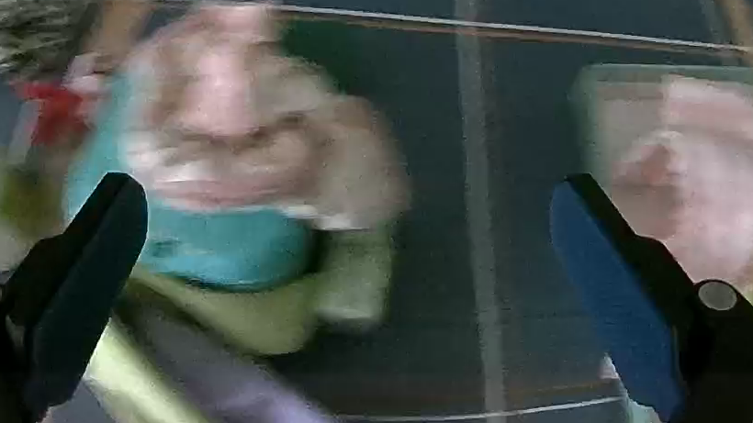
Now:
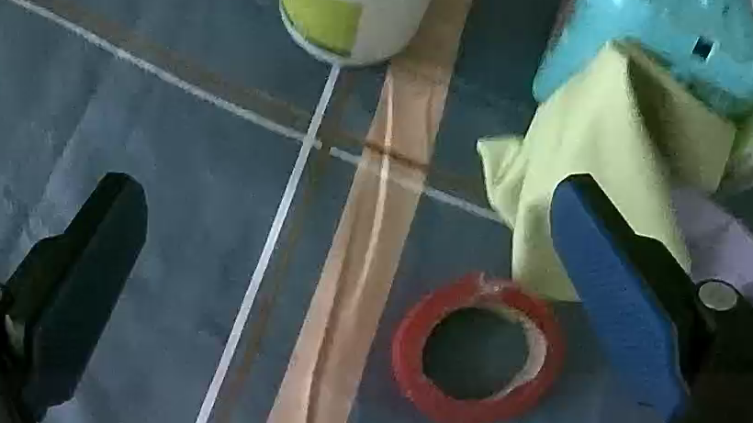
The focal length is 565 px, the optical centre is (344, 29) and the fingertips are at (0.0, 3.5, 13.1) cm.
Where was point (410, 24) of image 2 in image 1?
[12, 238]
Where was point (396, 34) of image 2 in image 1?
[6, 248]
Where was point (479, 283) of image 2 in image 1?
out of view
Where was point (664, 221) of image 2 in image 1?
[174, 410]
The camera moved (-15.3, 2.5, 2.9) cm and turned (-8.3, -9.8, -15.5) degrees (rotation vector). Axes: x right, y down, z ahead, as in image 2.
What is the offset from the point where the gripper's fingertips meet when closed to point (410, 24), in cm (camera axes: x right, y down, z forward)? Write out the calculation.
In image 1: (12, 238)
Lens distortion: too large to triangulate
Depth ≈ 21.0 cm
Right of the camera = (x - centre x) * depth / focal length = (410 - 344) * 21.0 / 565 = 2.5 cm
Down from the camera = (y - centre y) * depth / focal length = (24 - 29) * 21.0 / 565 = -0.2 cm
Offset = (right, down, depth) - fingertips = (2.5, -0.2, 21.0) - (0.0, 3.5, 13.1) = (2.5, -3.7, 7.9) cm
Between the fingers? no
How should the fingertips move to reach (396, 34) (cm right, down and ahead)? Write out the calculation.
In image 1: (6, 248)
Lens distortion: too large to triangulate
Depth ≈ 20.9 cm
Right of the camera = (x - centre x) * depth / focal length = (396 - 344) * 20.9 / 565 = 1.9 cm
Down from the camera = (y - centre y) * depth / focal length = (34 - 29) * 20.9 / 565 = 0.2 cm
Offset = (right, down, depth) - fingertips = (1.9, 0.2, 20.9) - (0.0, 3.5, 13.1) = (1.9, -3.3, 7.8) cm
Between the fingers? no
